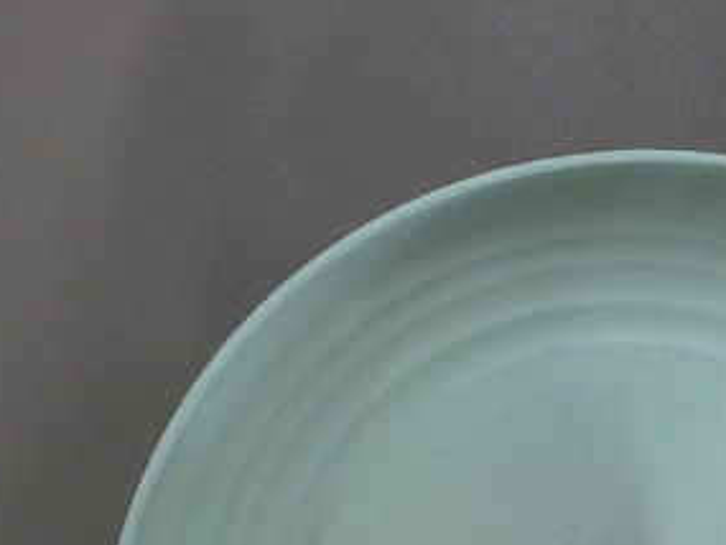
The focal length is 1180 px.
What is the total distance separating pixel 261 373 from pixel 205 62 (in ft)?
0.249

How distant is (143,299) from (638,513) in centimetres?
11.7

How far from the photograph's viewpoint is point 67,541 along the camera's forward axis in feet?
0.885

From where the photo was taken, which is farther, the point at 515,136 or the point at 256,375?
the point at 515,136

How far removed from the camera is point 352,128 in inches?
10.56

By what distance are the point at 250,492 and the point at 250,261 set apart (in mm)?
52

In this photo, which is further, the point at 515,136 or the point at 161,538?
the point at 515,136

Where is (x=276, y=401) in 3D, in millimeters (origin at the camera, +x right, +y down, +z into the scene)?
(-18, 26, 246)

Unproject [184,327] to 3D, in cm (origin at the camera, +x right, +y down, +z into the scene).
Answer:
(-4.1, 1.2, 26.9)

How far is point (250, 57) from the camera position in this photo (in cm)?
26.9

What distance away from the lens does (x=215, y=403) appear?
0.239m

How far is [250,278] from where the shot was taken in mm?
269

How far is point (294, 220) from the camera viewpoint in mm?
269

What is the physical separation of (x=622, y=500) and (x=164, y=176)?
123mm

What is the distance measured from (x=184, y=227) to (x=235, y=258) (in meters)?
0.014

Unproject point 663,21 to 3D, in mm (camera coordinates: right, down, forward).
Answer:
(68, -57, 267)

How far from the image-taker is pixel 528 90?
0.267 m

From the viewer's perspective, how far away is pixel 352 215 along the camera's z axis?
0.268m

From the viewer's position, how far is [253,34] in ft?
0.882

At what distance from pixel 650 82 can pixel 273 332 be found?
0.102 m
